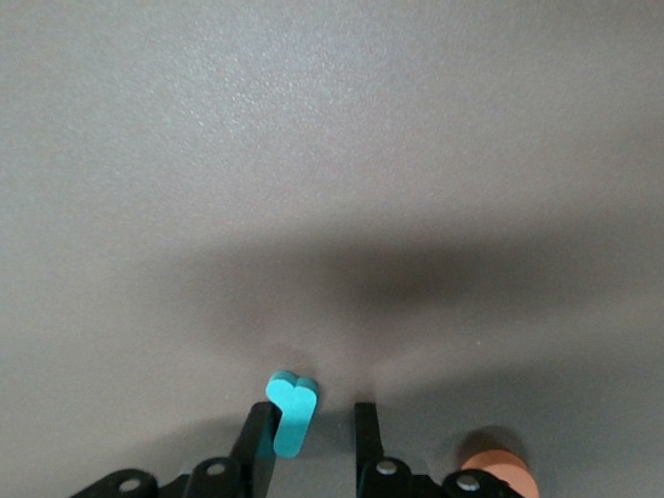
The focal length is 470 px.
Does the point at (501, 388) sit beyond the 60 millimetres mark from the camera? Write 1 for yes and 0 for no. 1
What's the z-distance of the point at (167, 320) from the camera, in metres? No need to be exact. Its depth is about 0.15 metres.
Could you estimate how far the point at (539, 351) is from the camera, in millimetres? I'd estimate 153 millimetres.
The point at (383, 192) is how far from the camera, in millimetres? Around 145 millimetres.
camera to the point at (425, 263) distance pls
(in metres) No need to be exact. About 0.15 metres from the camera.
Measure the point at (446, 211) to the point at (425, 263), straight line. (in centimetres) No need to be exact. Somewhere around 2 centimetres.
